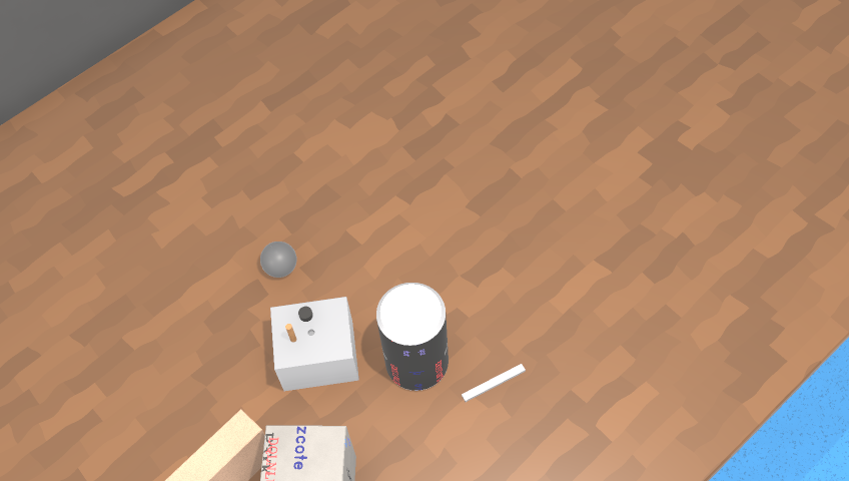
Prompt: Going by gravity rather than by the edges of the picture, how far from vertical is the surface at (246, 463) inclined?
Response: 0 deg

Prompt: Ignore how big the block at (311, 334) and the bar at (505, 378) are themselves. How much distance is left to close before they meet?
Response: 108 mm

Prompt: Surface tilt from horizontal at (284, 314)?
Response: 0 deg

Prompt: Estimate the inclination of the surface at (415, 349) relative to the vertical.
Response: 1 deg

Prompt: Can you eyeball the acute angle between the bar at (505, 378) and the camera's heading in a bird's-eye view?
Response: 67 deg

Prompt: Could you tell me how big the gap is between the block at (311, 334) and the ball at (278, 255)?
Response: 57 mm

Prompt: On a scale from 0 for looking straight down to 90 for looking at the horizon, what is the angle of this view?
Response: 30 deg

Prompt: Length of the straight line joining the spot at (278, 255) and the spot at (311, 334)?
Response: 111 mm

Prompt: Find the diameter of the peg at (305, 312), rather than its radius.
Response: 14 mm

